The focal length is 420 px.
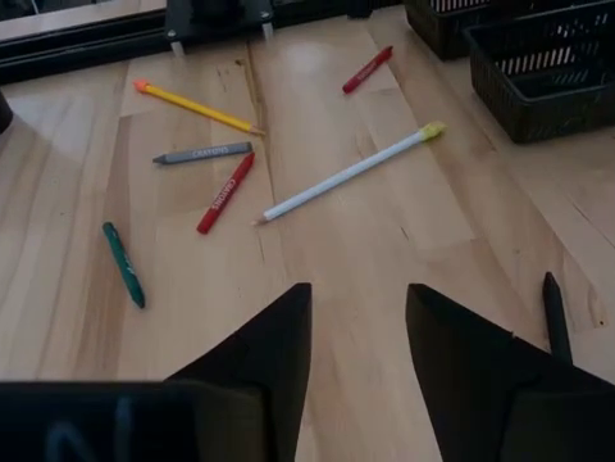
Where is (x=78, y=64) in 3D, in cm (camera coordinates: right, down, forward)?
(-26.8, -19.5, 50.0)

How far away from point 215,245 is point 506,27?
306 millimetres

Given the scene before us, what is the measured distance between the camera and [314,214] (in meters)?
0.313

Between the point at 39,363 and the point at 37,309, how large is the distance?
0.043 metres

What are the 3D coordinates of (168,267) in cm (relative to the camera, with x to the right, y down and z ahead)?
(-9.9, 2.6, 30.1)

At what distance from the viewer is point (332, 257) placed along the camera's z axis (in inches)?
11.28

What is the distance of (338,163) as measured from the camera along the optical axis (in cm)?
34.4

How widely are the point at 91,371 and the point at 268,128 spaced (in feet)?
0.785

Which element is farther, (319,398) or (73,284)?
(73,284)

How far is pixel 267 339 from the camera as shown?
73mm

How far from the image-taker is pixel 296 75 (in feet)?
1.427

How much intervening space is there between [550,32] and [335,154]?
0.223 m

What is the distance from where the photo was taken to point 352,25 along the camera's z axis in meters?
0.487

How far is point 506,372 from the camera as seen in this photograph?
0.060 m

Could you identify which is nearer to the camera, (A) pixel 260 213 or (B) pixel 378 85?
(A) pixel 260 213

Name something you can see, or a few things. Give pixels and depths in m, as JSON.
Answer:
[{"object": "black pen", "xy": [554, 315], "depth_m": 0.233}, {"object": "whitish pencil", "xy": [346, 173], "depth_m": 0.330}, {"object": "grey crayon", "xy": [201, 153], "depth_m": 0.369}, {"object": "yellow pencil", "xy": [195, 107], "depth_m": 0.415}]

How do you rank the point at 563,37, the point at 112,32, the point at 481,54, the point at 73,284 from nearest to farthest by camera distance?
the point at 73,284, the point at 481,54, the point at 563,37, the point at 112,32

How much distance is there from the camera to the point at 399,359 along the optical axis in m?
0.236
